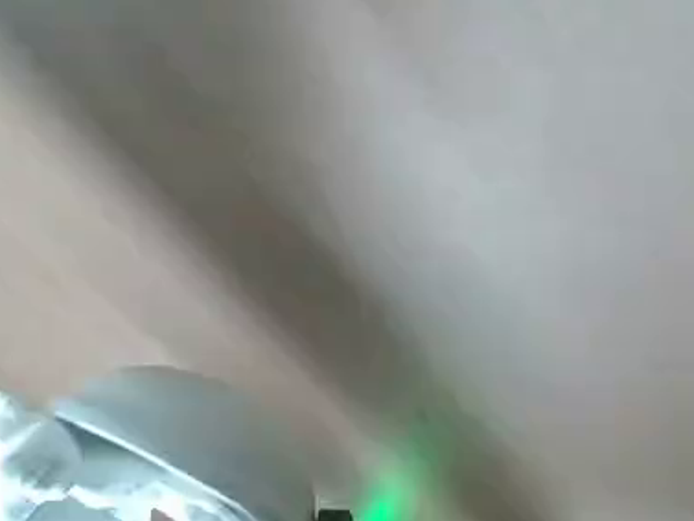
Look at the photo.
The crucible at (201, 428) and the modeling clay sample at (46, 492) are 30 millimeters apart.
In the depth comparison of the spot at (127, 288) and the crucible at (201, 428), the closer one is the crucible at (201, 428).
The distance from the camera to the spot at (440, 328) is 454 millimeters.
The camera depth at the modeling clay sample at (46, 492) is 131 millimeters.
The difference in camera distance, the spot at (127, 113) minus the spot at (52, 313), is -278 millimeters.
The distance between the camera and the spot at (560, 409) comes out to 462 millimeters.
